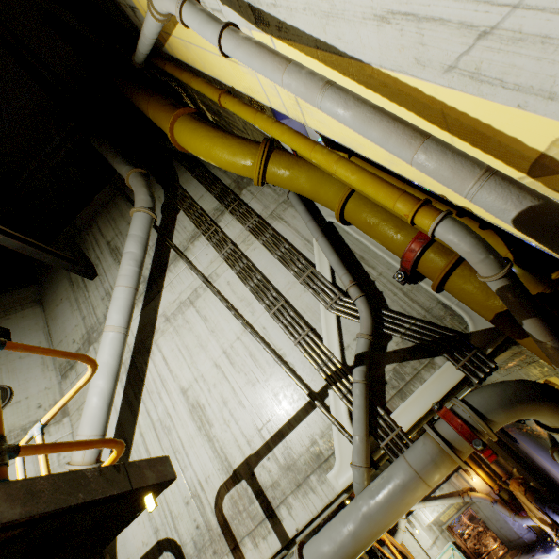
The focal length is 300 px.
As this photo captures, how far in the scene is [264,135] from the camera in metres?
6.74

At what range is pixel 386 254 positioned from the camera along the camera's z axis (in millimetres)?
5726

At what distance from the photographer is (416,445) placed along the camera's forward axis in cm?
413

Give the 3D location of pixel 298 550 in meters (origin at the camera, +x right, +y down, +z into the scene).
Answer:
(0.26, 3.81, 4.17)

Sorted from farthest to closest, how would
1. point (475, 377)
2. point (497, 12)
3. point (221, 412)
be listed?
point (221, 412)
point (475, 377)
point (497, 12)

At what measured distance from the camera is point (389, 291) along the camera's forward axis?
5.53m

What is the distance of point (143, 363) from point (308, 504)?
15.7 ft

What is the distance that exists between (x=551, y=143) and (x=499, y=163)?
1.46 feet

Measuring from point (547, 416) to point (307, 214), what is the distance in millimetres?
4988

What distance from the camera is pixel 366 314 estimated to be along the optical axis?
203 inches

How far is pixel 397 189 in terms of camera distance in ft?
11.4

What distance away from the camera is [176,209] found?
29.5 feet

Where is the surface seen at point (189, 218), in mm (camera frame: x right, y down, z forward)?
(-2490, -1696, 8369)

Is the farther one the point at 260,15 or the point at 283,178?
the point at 283,178

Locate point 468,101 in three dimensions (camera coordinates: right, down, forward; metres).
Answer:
(1.37, -1.30, 2.23)

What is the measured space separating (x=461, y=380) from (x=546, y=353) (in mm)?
1508

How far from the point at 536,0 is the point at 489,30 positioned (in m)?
0.27

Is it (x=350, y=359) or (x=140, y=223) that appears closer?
(x=350, y=359)

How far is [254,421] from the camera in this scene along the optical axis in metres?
5.63

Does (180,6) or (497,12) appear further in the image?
(180,6)

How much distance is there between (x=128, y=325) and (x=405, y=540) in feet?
69.7

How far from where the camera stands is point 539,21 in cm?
157

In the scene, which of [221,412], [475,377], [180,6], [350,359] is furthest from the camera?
[221,412]
